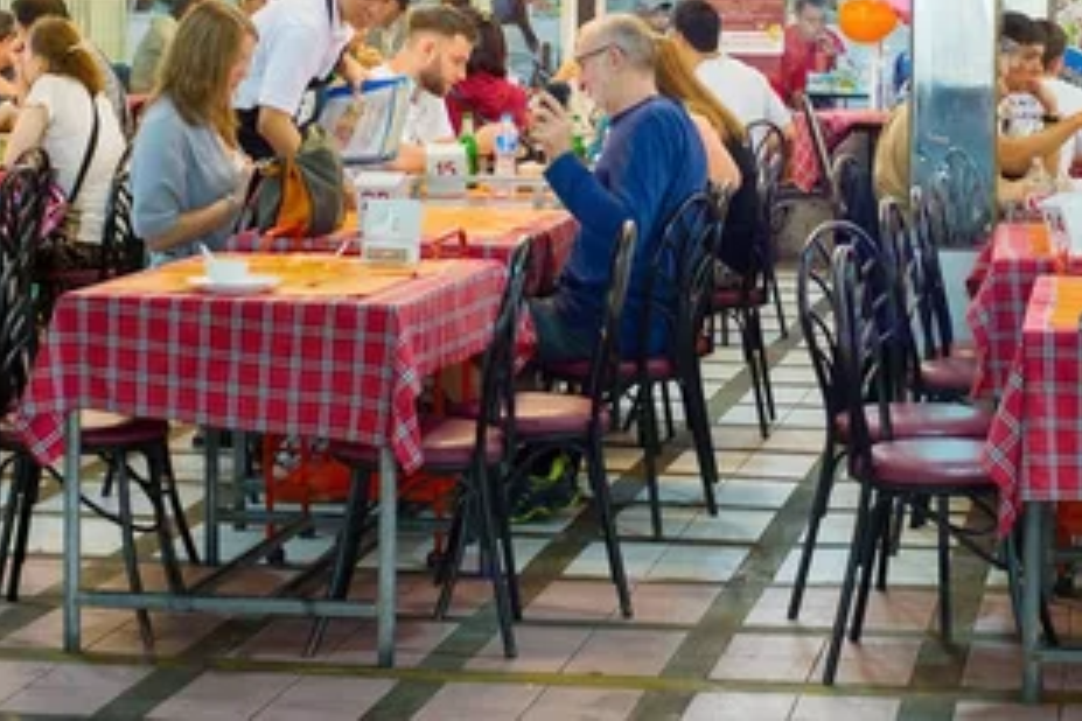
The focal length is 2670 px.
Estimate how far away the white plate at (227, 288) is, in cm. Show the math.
Endpoints: (191, 285), (275, 286)
Real size ≈ 18.0 cm
Apparent size = sqrt((275 - 191)^2 + (286 - 285)^2) = 84 px
Depth = focal length * real size / apparent size = 2670 * 18.0 / 84 = 572.1 cm
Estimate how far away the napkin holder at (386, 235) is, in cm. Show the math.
Endpoints: (391, 197), (391, 263)
Real size ≈ 15.5 cm
Apparent size = 263 - 197 = 66 px
Depth = focal length * real size / apparent size = 2670 * 15.5 / 66 = 627.0 cm
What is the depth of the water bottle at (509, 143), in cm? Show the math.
Endpoints: (508, 118), (508, 176)
Real size ≈ 19.9 cm
Apparent size = 176 - 118 = 58 px
Depth = focal length * real size / apparent size = 2670 * 19.9 / 58 = 916.1 cm
